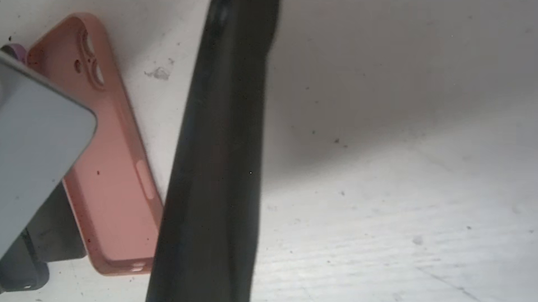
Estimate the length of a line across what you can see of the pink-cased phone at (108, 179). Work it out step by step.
Real size: about 15.5 cm
Edge pixels: (58, 24), (138, 272)
Size in the image = sqrt((138 - 58)^2 + (272 - 24)^2) = 261 px
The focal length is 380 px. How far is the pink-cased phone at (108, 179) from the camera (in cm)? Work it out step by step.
Depth = focal length * real size / size in the image = 380 * 15.5 / 261 = 22.6 cm
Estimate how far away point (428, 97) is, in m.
0.141
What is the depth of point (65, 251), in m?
0.281
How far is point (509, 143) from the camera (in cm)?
13.1
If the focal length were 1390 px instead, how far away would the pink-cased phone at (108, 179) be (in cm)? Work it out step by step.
Depth = focal length * real size / size in the image = 1390 * 15.5 / 261 = 82.5 cm
